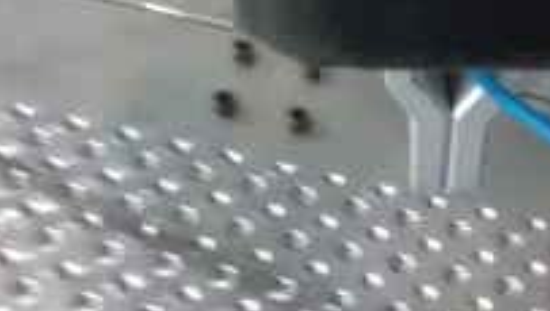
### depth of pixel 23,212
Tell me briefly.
302 mm from the camera.

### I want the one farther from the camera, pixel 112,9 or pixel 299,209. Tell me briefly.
Farther: pixel 112,9

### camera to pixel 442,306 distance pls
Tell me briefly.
About 287 mm.

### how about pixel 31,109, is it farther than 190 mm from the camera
yep

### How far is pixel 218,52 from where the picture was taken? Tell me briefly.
355 mm, roughly.

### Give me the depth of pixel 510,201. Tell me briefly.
317 mm, roughly.

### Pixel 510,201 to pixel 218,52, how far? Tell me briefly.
Best guess: 137 mm.

